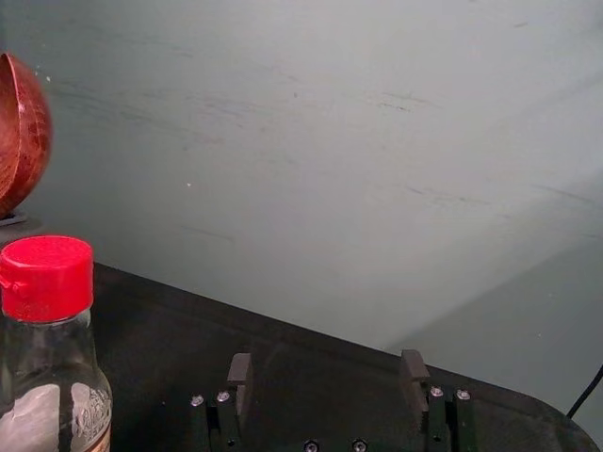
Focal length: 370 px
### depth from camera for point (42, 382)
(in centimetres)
16.5 cm from the camera.

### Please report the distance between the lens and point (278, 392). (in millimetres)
I'd estimate 325 mm.

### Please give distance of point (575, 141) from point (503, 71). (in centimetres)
Somewhere around 15.6 cm.

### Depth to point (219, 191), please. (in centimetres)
I'd estimate 74.4 cm.

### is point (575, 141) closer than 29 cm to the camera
Nope.

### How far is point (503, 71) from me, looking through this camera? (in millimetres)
Looks like 559 mm.

